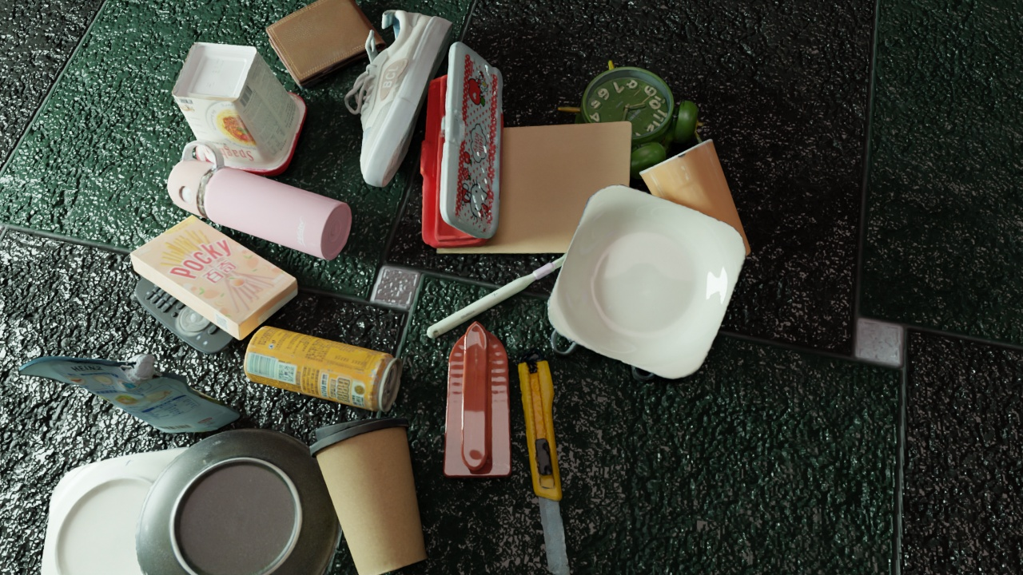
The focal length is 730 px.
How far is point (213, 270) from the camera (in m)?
0.770
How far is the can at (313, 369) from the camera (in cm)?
72.8
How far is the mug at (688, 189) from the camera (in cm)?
74.9
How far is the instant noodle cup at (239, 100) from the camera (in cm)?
82.8
